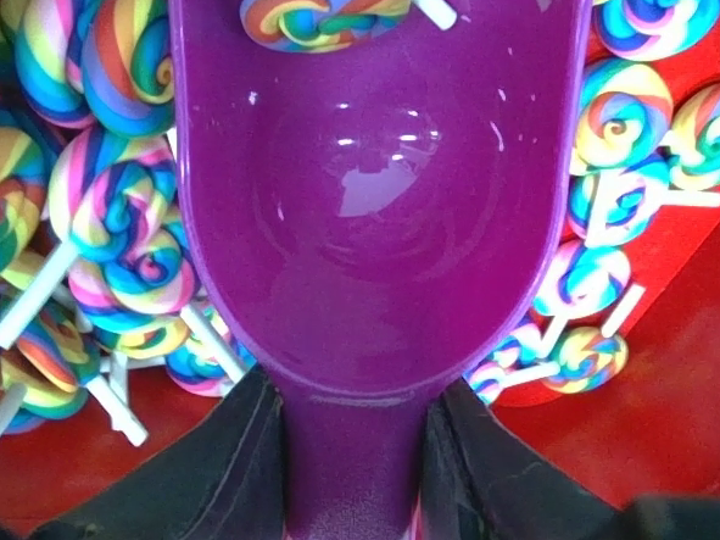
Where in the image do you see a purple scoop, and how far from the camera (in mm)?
[386, 177], 113 mm

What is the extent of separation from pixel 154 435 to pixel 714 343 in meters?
0.157

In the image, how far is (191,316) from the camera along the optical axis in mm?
182

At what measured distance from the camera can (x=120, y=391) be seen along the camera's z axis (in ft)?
0.648

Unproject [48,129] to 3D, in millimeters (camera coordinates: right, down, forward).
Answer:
(-59, -26, 148)

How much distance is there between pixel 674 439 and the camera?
226 mm

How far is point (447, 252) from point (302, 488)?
40mm

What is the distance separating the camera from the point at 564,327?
0.226 metres

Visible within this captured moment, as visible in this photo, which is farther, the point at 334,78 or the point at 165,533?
the point at 334,78

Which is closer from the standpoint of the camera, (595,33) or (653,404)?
(595,33)

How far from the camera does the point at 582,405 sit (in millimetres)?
249

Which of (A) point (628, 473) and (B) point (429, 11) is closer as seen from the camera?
(B) point (429, 11)

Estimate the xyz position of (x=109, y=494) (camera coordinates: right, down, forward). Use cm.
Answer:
(-2.7, 2.4, 8.3)

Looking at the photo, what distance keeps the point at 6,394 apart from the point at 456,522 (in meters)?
0.139

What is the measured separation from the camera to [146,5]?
13.1 centimetres

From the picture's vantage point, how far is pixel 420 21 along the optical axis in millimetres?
108

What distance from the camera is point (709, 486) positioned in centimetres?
21.6

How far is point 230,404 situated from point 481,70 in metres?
0.060
